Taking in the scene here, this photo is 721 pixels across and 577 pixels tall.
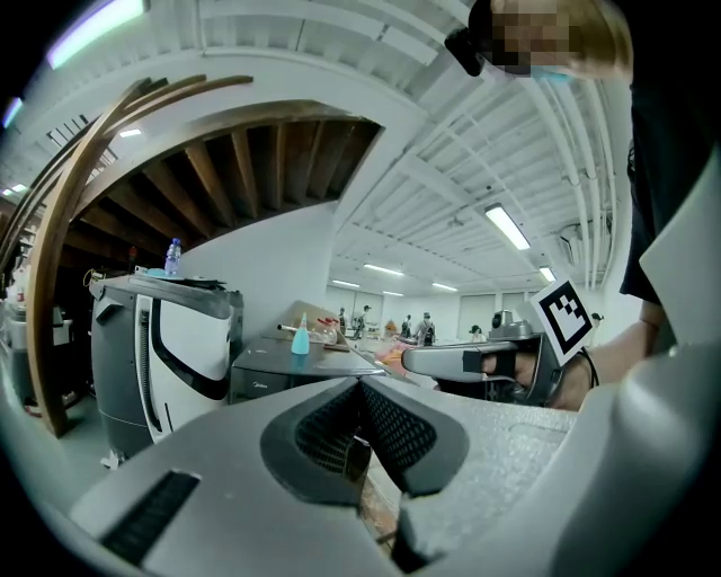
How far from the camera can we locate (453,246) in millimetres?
3028

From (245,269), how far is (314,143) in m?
1.456

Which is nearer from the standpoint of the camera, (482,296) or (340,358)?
(340,358)

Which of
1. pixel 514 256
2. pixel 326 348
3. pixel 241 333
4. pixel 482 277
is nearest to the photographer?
pixel 326 348

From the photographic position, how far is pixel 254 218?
5.504 feet

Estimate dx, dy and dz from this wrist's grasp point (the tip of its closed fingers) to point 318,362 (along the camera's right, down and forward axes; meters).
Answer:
(-0.191, 0.277, 0.593)

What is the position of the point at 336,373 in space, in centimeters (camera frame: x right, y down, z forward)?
(-8.9, 32.8, 60.3)

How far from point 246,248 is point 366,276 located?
3.342m

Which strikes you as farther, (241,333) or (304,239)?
(304,239)

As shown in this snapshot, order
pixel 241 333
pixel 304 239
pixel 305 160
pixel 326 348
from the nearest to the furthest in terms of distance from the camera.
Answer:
1. pixel 326 348
2. pixel 305 160
3. pixel 241 333
4. pixel 304 239

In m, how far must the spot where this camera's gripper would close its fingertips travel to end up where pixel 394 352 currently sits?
3.630

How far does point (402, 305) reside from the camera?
522.1cm

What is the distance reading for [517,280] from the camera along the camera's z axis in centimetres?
346.9

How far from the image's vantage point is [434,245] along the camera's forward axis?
317.5cm

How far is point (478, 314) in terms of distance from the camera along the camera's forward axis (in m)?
4.258

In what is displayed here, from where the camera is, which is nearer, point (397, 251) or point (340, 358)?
point (340, 358)

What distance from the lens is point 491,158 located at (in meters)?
1.120

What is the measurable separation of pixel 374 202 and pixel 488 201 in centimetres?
147.8

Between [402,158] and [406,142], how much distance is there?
150mm

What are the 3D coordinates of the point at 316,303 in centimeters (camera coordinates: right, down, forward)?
(-56.0, 20.3, 212.4)

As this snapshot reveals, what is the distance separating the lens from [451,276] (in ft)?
14.606

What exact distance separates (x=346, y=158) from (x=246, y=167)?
987mm

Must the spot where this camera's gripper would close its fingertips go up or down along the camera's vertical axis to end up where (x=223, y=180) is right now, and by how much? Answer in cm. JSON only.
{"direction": "up", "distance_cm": 93.1}

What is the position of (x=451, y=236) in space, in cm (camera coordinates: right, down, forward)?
(161.3, -91.6, 270.6)

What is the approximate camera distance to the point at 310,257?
207.7cm

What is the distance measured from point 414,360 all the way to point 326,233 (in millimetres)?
2254

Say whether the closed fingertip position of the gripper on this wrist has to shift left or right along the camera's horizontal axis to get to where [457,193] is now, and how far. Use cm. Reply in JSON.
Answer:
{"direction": "right", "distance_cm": 108.8}
